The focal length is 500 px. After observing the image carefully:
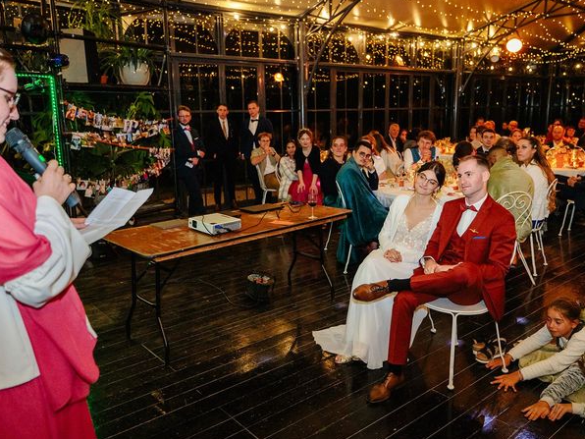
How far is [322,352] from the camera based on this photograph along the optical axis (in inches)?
131

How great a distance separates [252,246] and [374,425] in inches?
141

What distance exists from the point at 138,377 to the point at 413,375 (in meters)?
1.67

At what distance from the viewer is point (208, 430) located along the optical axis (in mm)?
2542

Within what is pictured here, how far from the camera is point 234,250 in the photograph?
19.1 feet

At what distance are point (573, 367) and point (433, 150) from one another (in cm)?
436

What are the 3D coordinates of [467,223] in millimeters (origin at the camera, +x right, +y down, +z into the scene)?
(1045, 23, 2981)

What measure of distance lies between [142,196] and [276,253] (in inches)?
153

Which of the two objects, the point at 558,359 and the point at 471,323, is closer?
the point at 558,359

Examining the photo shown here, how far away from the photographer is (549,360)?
280 centimetres

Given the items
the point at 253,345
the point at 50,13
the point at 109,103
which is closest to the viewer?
the point at 253,345

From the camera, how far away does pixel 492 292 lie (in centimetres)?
279

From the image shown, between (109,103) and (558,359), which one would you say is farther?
(109,103)

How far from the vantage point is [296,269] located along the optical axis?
5.06 m

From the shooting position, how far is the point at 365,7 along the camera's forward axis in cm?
854

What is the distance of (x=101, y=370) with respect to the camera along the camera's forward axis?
10.3ft

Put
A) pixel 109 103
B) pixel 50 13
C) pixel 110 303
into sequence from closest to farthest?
pixel 110 303 → pixel 50 13 → pixel 109 103

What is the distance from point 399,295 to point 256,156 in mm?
4318

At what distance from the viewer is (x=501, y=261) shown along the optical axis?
2.79m

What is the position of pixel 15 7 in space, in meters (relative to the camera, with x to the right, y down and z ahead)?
(-3.08, -2.35, 5.49)

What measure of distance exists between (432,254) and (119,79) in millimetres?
4454

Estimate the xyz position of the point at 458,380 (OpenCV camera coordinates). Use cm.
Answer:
(100, 96, 300)

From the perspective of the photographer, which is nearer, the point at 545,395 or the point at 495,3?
the point at 545,395
